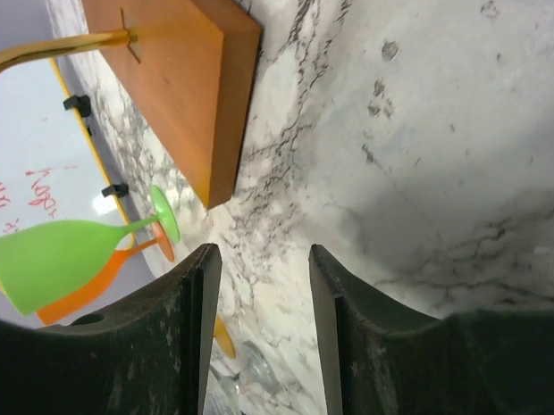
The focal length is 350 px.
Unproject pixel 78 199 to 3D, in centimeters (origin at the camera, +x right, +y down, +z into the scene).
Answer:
(-32.9, -1.3, 57.5)

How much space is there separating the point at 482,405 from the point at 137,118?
0.386 meters

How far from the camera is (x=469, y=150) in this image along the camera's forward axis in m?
0.095

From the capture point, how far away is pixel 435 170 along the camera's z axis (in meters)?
0.106

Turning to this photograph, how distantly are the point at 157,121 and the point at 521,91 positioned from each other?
215mm

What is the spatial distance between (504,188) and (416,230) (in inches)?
1.34

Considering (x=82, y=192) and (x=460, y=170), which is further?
(x=82, y=192)

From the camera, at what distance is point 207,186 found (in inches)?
8.28

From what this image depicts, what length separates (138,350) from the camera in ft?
0.211

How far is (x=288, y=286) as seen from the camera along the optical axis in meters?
0.221

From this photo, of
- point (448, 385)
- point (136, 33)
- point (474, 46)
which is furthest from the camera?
point (136, 33)

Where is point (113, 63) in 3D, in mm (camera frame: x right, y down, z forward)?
(-131, -115, 277)

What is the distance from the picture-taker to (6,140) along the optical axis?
57.1cm

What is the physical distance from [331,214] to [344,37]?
73mm

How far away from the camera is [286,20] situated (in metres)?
0.133

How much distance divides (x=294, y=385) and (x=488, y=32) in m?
0.278

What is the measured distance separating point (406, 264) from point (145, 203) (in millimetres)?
441

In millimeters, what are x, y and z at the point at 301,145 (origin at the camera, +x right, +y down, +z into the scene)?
(11, -27, 155)

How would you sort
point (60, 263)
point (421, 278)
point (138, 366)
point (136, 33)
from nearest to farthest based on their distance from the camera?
point (138, 366) → point (421, 278) → point (136, 33) → point (60, 263)

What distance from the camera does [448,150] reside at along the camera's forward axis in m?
0.100

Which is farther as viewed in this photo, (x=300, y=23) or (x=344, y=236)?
(x=344, y=236)

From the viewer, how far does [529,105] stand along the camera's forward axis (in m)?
0.080

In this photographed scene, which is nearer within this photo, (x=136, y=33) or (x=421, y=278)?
(x=421, y=278)
